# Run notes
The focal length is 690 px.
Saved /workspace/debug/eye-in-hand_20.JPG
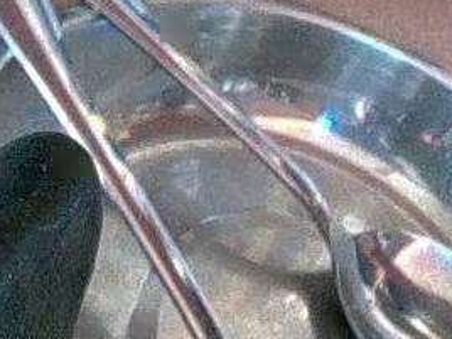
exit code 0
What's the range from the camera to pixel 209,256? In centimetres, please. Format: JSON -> {"result_cm": 15.6}
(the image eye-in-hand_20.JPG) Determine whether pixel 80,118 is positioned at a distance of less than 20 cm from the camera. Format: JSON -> {"result": true}
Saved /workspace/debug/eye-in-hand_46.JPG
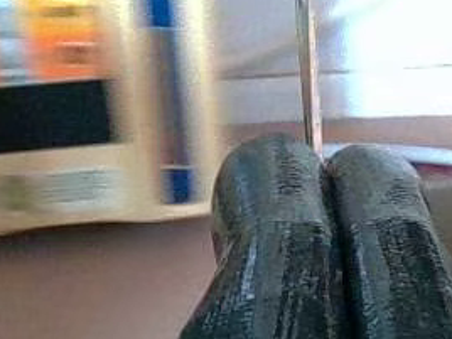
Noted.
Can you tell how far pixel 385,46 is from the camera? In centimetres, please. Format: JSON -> {"result_cm": 47.3}
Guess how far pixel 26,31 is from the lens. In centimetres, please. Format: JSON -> {"result_cm": 29.2}
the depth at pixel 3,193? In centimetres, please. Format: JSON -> {"result_cm": 32.4}
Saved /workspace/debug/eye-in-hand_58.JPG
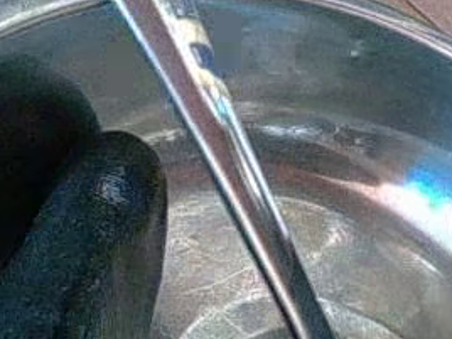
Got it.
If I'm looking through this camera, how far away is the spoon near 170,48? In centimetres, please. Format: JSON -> {"result_cm": 8.6}
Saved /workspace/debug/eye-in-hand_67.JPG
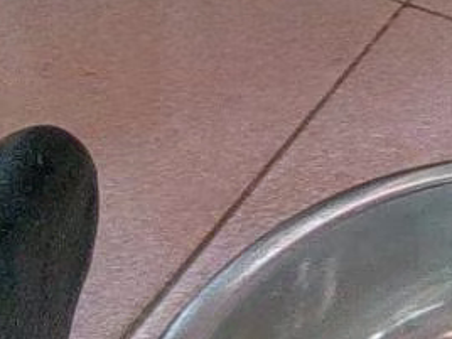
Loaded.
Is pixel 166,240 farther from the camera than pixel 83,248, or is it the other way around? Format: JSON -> {"result": "pixel 166,240"}
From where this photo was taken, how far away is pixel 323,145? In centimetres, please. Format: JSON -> {"result_cm": 18.1}
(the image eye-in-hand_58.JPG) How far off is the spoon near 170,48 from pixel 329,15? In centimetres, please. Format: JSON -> {"result_cm": 5.3}
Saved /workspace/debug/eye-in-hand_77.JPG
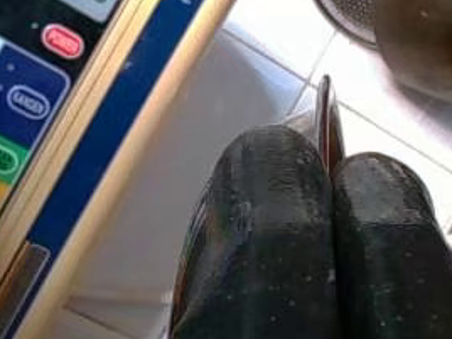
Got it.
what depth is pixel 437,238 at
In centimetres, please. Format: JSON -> {"result_cm": 7.2}
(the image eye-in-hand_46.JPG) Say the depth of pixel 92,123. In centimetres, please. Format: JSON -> {"result_cm": 31.3}
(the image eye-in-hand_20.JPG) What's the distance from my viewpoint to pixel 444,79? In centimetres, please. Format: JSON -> {"result_cm": 17.7}
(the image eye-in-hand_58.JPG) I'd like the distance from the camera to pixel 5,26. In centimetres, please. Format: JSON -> {"result_cm": 9.6}
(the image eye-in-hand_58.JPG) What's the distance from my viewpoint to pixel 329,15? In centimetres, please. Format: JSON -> {"result_cm": 12.9}
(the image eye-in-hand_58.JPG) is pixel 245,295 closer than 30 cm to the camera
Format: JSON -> {"result": true}
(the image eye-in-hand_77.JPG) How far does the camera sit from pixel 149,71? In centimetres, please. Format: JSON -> {"result_cm": 33.1}
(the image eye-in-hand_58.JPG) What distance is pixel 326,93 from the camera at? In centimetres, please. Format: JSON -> {"result_cm": 14.0}
